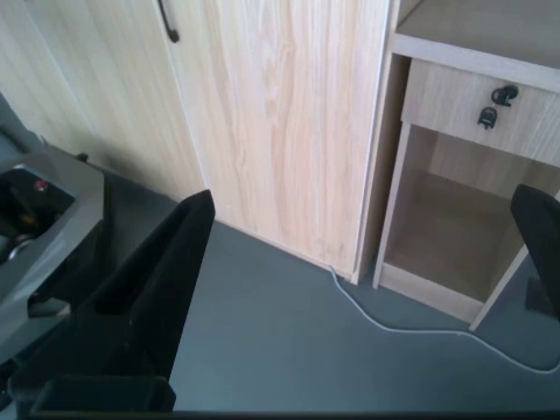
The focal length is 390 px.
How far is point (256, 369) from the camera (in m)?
0.869
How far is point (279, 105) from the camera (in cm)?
68.5
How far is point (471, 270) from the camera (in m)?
0.918
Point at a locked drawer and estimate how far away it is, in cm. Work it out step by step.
Pixel: (554, 128)
Endpoints: (503, 150), (520, 85)
Apparent span = √((520 − 503)² + (150 − 85)²) = 67 px
True span ≈ 9.7 cm
Depth = focal length × true span / apparent span = 390 × 9.7 / 67 = 56.5 cm
